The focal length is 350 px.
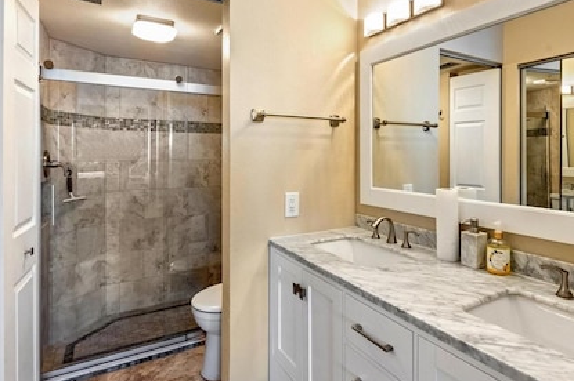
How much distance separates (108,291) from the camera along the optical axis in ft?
10.1

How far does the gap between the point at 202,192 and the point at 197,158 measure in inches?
12.9

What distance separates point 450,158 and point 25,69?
184 centimetres

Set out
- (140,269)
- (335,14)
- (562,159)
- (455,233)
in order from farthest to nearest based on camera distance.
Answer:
(140,269)
(335,14)
(455,233)
(562,159)

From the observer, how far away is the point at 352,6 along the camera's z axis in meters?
1.94

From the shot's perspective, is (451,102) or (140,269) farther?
(140,269)

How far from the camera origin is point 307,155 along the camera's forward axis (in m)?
1.90

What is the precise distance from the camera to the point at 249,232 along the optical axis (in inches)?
70.1

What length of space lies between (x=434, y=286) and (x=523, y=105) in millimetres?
742

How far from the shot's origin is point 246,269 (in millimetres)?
1791

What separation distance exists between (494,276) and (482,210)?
26 centimetres

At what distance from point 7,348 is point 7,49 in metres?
1.10

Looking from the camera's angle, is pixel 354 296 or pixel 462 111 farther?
pixel 462 111

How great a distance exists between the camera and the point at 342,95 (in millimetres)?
1969

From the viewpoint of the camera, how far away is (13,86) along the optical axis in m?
1.40

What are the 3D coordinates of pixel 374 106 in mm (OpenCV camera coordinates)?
(496, -476, 1895)

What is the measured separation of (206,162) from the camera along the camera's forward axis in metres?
3.38

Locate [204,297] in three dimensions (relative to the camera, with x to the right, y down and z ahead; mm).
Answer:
(-500, 652, 2331)

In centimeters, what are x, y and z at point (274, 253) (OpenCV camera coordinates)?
(-5, 30, 178)

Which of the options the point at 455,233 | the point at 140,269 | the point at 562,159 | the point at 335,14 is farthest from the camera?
the point at 140,269

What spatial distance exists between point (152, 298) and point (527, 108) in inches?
123

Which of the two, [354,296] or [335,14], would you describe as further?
[335,14]

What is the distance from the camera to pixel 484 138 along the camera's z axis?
1.36 meters
